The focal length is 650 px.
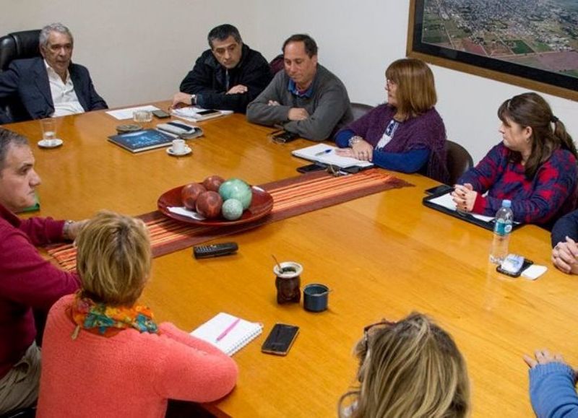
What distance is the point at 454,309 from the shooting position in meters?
1.81

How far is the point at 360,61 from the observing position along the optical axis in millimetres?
4512

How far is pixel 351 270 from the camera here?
2012mm

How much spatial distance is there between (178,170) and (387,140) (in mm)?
989

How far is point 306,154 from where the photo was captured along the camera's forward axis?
304 cm

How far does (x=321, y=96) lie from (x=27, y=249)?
2.18 m

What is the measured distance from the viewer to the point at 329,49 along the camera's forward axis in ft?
15.5

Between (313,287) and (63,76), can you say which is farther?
(63,76)

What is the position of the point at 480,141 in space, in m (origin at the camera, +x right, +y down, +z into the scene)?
(1.14, -0.40, 3.90)

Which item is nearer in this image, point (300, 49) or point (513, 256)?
point (513, 256)

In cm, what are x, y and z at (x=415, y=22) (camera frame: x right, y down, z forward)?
(79, -116, 406)

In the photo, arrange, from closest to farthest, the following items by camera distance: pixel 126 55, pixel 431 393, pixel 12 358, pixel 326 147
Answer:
1. pixel 431 393
2. pixel 12 358
3. pixel 326 147
4. pixel 126 55

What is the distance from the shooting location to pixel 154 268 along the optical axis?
202cm

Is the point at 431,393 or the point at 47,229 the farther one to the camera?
the point at 47,229

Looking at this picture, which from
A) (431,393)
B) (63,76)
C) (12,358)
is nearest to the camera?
(431,393)

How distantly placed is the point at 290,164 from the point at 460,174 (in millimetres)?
762

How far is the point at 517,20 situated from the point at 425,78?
3.35 feet

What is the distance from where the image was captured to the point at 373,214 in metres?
2.42

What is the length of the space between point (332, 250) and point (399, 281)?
0.89 feet

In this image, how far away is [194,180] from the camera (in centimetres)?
273

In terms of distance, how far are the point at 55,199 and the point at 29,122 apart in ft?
3.89

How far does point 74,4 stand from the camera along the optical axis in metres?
4.49

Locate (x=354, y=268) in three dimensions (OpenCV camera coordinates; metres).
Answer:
(0.20, 0.19, 2.02)
